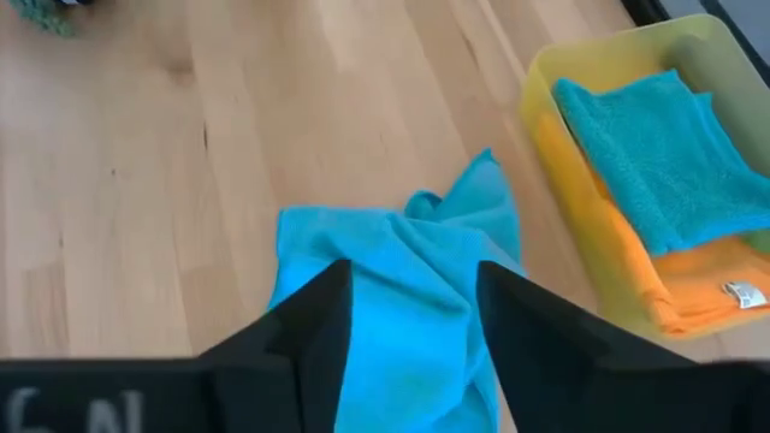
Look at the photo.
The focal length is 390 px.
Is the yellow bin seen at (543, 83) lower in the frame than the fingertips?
No.
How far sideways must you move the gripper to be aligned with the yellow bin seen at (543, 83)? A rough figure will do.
Around 12 centimeters right.
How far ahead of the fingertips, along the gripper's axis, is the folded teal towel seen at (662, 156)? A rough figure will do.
Approximately 23 centimeters.
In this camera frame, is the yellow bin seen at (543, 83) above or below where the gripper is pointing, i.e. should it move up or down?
The answer is up.
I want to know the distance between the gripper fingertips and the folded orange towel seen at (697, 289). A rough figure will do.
About 27 centimeters.
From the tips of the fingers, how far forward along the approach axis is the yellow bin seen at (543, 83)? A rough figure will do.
Roughly 26 centimeters ahead of the tips.
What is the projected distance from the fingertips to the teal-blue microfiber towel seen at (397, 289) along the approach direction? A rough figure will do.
Something like 15 centimeters.
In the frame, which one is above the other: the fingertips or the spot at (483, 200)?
In the frame, the spot at (483, 200) is above the fingertips.
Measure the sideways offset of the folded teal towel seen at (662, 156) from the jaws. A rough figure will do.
Estimate: 22 centimeters right.
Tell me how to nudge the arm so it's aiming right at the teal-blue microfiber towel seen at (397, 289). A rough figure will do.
Slide 0 centimeters left and 9 centimeters down.
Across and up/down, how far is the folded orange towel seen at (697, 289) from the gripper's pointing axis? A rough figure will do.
The gripper should go 21 centimeters right and 9 centimeters down.
